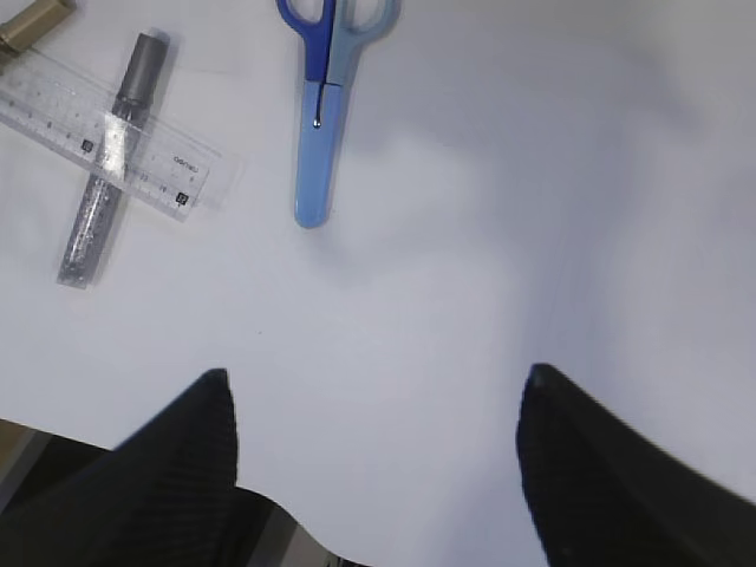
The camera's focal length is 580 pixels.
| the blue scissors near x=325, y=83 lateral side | Left. |
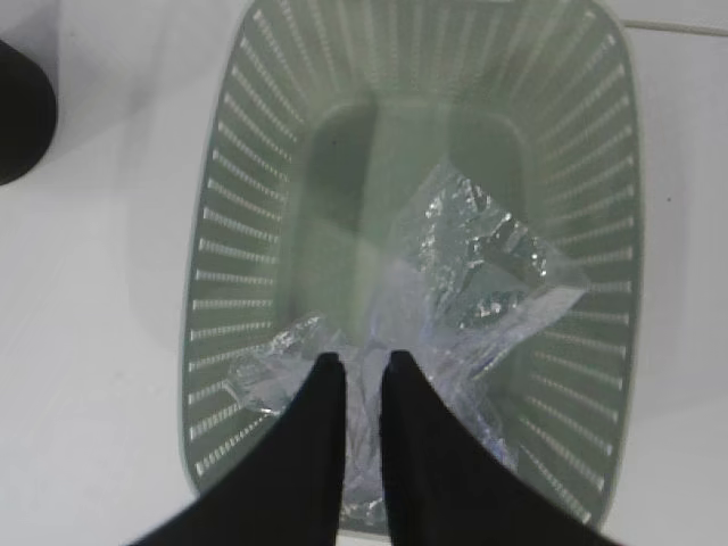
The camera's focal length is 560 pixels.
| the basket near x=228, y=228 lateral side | Left. |
